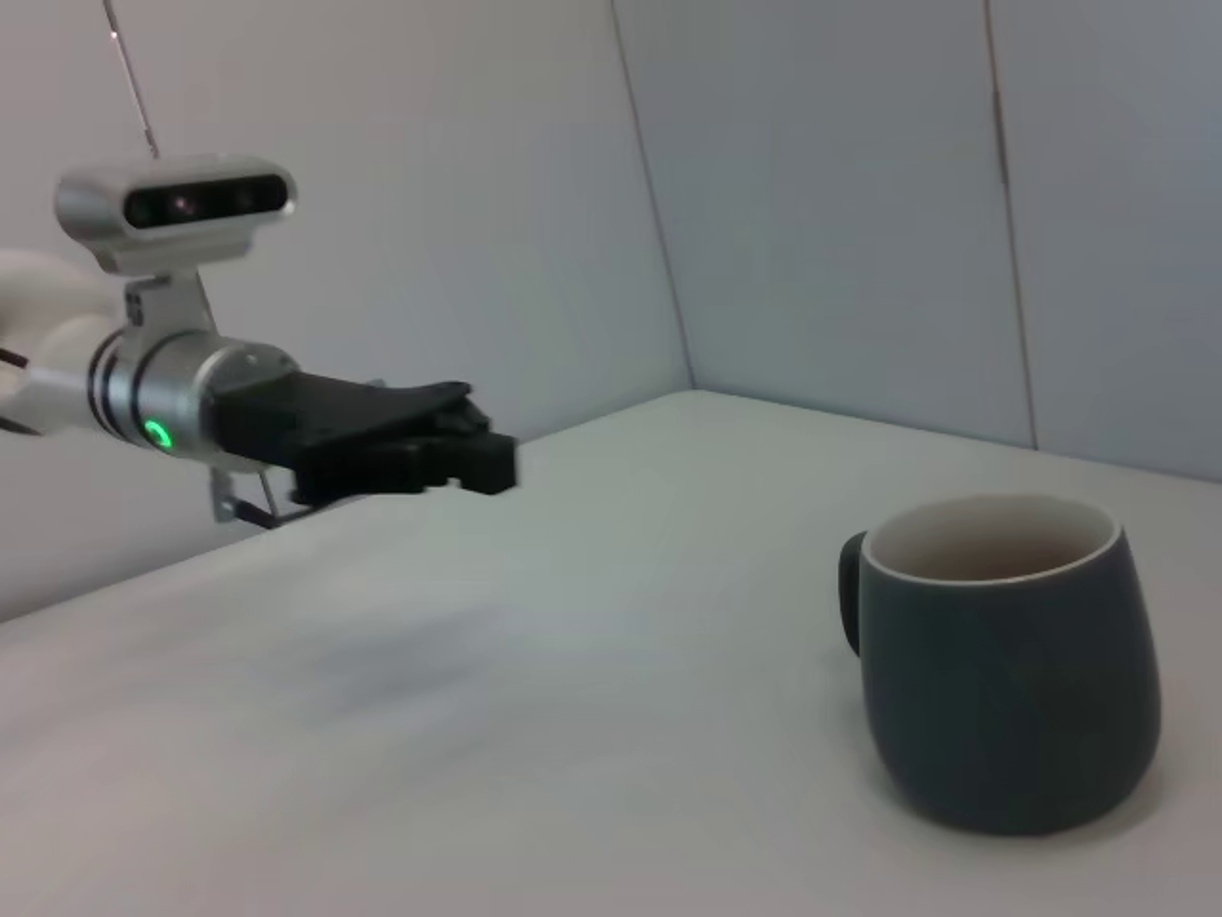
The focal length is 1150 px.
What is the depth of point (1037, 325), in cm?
65.2
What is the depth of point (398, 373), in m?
0.905
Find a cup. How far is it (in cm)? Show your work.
Pixel: (995, 610)
Endpoints: (965, 498), (1048, 832)
Apparent size = sqrt((1048 - 965)^2 + (832 - 498)^2) = 344 px
Actual size ≈ 11.1 cm
Distance = focal length * actual size / apparent size = 1150 * 11.1 / 344 = 37.1 cm
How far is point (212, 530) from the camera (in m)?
0.857
